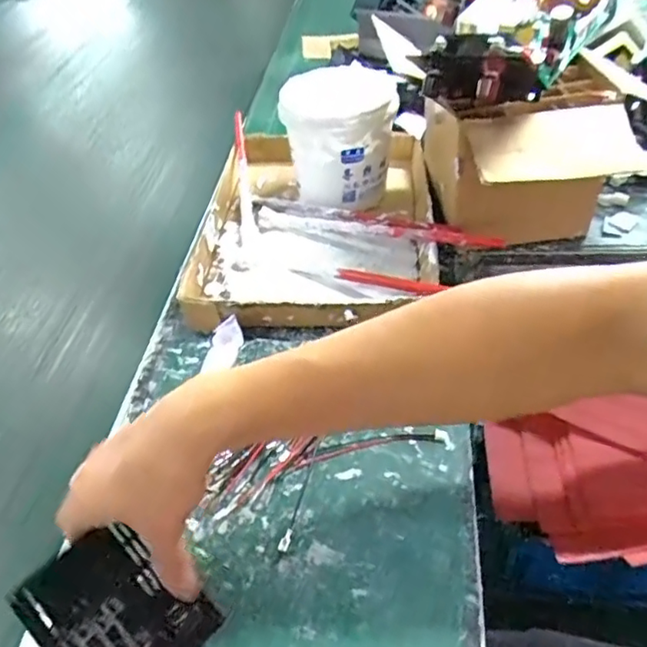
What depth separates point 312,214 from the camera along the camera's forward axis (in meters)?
0.669

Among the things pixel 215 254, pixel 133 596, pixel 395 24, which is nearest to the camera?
pixel 133 596

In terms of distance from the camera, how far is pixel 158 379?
0.530 metres

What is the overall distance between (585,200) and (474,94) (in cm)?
13.3

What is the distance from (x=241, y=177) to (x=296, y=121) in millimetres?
117

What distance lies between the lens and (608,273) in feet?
1.020

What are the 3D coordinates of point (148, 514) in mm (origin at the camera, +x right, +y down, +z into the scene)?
(-96, 105, 330)

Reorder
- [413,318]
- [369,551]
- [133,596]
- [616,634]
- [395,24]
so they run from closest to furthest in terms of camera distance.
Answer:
[413,318] < [133,596] < [369,551] < [616,634] < [395,24]

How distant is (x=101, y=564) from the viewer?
375mm

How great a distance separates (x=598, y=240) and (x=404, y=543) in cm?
37.6

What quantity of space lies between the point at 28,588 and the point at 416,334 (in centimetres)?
27.7

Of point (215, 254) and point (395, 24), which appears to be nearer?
point (215, 254)

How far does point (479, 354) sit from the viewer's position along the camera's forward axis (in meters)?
0.323

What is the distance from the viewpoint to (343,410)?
325mm

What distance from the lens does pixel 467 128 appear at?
51.5cm

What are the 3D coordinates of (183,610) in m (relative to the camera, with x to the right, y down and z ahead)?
(-0.085, 0.174, 0.363)

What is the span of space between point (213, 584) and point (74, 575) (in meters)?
0.086

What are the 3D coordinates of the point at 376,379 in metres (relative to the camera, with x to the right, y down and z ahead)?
(0.028, 0.030, 0.320)

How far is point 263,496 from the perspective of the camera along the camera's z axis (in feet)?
1.427

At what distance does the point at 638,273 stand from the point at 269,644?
0.302 meters

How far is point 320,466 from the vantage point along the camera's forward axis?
45.1 cm

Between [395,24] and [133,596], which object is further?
[395,24]
